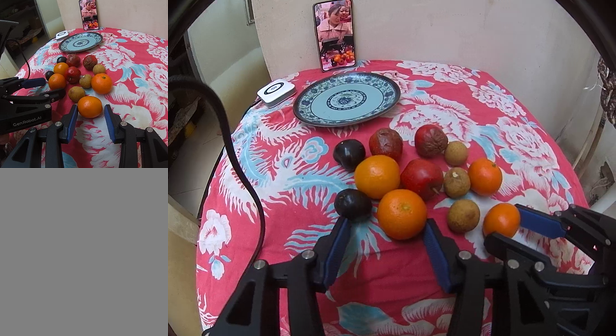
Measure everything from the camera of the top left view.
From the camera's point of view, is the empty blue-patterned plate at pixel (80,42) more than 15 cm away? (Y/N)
Y.
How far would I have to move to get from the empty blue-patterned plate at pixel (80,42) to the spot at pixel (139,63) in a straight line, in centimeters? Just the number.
20.1
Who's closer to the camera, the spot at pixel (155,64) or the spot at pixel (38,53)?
spot at pixel (155,64)
